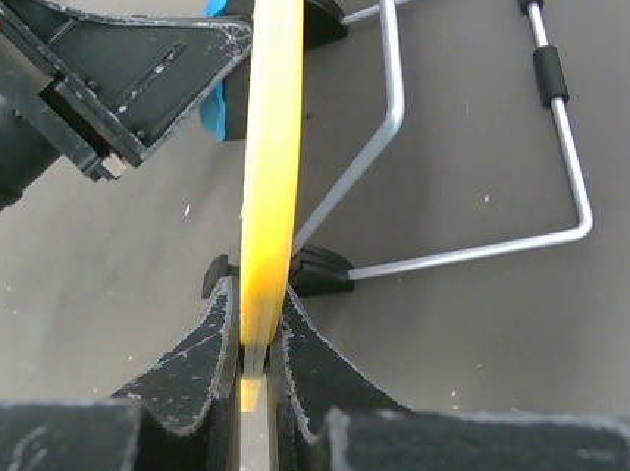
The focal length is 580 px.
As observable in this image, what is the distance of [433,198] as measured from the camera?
0.874 feet

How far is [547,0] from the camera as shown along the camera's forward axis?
10.82 inches

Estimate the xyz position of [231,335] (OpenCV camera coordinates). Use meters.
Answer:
(-0.016, 0.019, 0.108)

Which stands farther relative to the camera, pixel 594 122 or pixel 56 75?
pixel 594 122

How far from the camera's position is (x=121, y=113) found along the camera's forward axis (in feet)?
0.80

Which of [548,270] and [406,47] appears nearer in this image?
[548,270]

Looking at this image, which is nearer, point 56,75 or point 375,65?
point 56,75

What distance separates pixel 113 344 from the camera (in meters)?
0.32

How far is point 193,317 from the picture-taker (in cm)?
30.4

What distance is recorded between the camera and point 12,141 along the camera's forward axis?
234 mm

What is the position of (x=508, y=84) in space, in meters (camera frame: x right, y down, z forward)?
(0.089, -0.070, 0.269)

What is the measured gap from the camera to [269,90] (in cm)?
8.4

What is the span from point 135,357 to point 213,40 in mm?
174

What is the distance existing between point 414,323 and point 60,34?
0.625 feet

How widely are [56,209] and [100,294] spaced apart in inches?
3.47

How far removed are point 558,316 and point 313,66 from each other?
0.19 m

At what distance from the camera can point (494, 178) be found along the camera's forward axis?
0.843 ft
